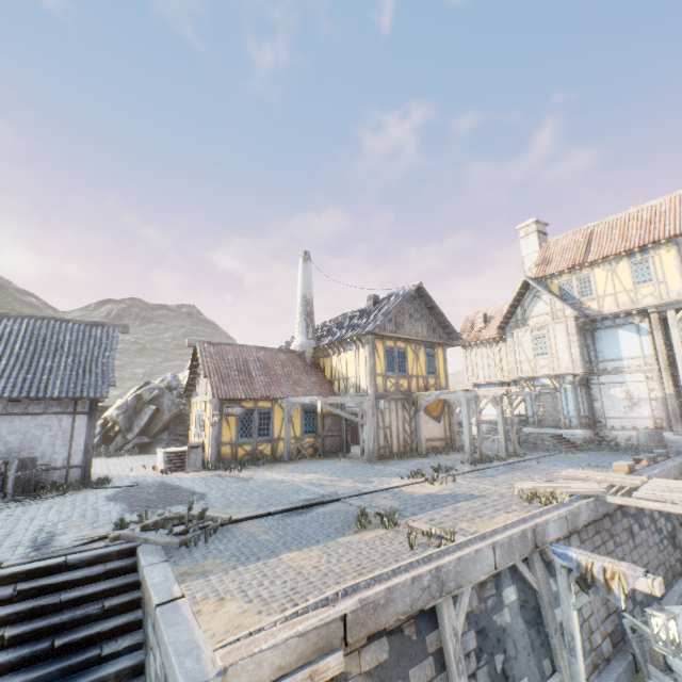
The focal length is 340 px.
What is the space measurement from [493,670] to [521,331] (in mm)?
19028

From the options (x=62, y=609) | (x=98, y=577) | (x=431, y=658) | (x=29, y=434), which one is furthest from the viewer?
(x=29, y=434)

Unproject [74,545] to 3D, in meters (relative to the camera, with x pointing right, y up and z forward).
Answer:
(-5.05, -3.86, 6.45)

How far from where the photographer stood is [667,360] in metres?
16.3

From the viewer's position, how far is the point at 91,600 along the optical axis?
5.48 metres

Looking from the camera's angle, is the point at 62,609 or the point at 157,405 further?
the point at 157,405

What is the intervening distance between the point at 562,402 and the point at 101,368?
22.2 meters

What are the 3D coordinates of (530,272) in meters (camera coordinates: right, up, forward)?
(12.90, 4.69, 23.25)

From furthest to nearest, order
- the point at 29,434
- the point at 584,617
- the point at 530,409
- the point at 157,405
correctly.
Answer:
the point at 157,405 → the point at 530,409 → the point at 29,434 → the point at 584,617

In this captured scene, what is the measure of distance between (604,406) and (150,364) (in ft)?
274

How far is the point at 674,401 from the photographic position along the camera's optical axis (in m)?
15.9

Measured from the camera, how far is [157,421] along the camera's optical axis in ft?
69.8

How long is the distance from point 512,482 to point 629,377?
11.7m

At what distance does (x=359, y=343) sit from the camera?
16906 millimetres

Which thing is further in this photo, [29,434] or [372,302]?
[372,302]

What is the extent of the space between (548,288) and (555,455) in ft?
32.5

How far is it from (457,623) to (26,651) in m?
6.11

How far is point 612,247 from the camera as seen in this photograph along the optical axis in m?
18.1

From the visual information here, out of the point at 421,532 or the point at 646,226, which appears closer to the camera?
the point at 421,532

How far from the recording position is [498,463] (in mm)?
14047

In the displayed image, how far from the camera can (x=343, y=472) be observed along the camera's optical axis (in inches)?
513

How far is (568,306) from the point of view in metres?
18.5

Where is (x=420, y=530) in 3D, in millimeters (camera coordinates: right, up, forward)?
(1611, -3837, 6918)
